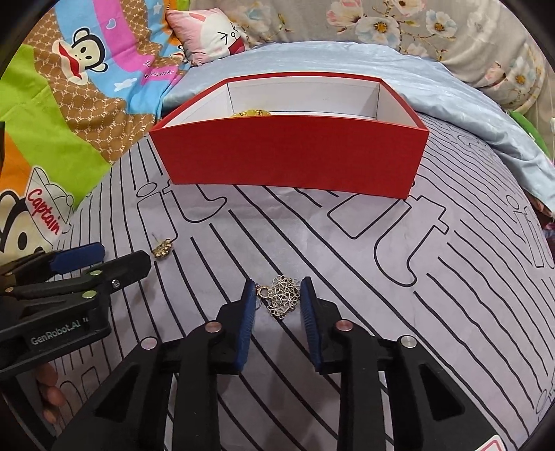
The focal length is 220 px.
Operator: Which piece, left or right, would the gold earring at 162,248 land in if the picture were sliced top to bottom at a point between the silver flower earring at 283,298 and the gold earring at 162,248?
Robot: Left.
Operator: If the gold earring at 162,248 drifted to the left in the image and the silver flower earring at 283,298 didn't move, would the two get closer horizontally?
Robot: No.
